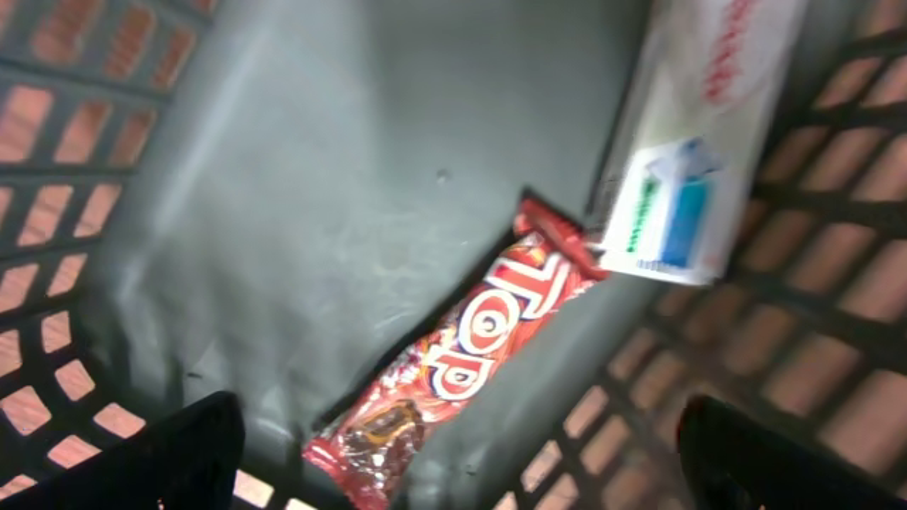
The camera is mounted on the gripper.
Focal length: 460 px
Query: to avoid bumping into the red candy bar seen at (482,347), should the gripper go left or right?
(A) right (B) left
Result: (B) left
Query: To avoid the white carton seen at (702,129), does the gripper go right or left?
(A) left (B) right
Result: (A) left
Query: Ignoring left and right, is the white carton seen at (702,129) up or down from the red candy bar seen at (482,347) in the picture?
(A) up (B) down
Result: (A) up
